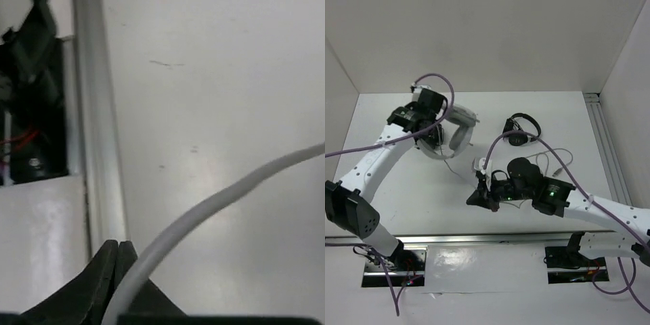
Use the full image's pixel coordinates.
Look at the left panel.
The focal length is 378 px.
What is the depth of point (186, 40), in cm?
46.8
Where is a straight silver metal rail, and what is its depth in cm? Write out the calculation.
Location: (90, 117)
Edges: (82, 114), (114, 111)
Apparent size = sqrt((114 - 82)**2 + (114 - 111)**2) = 32 px
True size ~ 3.9 cm
Depth = focal length * true size / apparent size = 378 * 3.9 / 32 = 46.1 cm
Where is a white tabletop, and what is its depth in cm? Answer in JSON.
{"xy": [249, 59], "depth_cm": 44.5}
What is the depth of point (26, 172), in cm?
42.5
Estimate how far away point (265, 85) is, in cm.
42.8
